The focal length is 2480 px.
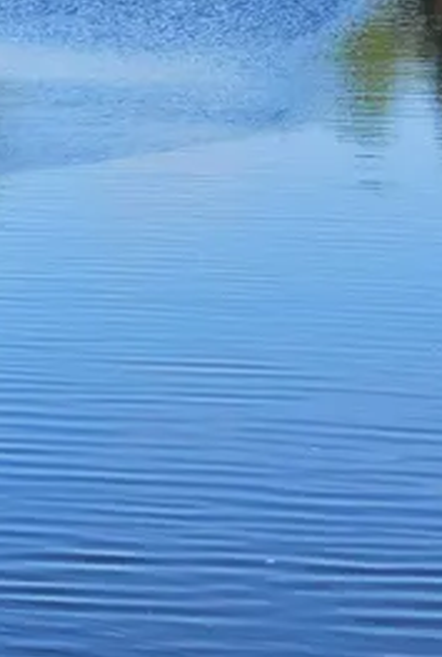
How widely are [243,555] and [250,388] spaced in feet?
11.2

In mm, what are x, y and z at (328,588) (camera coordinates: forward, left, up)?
(10699, -465, -1123)

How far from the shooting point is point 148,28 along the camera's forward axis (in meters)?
36.6

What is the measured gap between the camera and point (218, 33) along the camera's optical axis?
35670 millimetres

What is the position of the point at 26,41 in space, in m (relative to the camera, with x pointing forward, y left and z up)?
(34.59, 2.71, 3.99)

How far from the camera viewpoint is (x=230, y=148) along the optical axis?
81.2 ft

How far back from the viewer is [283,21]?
122 feet

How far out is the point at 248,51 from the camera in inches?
1317

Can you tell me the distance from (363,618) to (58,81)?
20.3 metres

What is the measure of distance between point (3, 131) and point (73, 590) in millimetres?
15416

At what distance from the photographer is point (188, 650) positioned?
9.90 metres

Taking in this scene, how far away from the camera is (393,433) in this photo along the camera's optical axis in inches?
530

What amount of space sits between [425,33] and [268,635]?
26579 millimetres

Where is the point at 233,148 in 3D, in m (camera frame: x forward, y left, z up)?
(24.74, -0.12, 1.79)

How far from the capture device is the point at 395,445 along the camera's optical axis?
1319cm

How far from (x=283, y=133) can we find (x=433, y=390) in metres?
11.5

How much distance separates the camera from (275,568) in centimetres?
1096

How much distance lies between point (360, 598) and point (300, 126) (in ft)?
53.2
